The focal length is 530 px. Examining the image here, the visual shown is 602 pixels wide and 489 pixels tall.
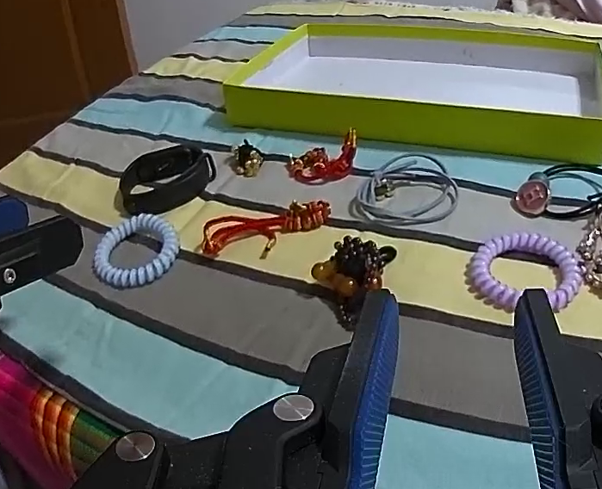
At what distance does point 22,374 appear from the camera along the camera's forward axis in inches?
9.41

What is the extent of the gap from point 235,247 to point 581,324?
18.2cm

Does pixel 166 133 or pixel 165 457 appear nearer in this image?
pixel 165 457

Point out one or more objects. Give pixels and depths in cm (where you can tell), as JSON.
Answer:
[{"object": "light blue spiral tie", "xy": [134, 251]}, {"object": "purple spiral tie", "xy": [525, 273]}, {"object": "empty lime-green tray", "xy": [412, 117], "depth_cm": 33.0}, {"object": "pink-pendant cord", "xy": [577, 190]}, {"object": "amber bead bracelet", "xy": [356, 268]}, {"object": "black band", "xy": [164, 178]}]

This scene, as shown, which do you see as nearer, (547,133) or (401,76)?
(547,133)

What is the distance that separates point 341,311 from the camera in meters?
0.243

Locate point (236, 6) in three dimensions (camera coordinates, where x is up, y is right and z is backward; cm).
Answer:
(66.5, -21.6, -141.5)

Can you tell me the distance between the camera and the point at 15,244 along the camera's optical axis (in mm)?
166

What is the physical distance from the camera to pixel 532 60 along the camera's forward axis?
403 millimetres

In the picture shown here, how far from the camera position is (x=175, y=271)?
284 mm

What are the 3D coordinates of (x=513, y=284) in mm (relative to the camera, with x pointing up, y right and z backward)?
(-20, 99, -236)

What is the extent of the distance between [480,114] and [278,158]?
5.40 inches

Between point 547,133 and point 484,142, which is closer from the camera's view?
point 547,133

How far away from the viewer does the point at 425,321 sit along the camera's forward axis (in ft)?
0.755

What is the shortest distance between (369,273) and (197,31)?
4.655 feet

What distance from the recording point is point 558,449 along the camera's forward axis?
0.070 metres

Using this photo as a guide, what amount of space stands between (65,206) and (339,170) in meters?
0.196

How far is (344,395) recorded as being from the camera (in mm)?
88
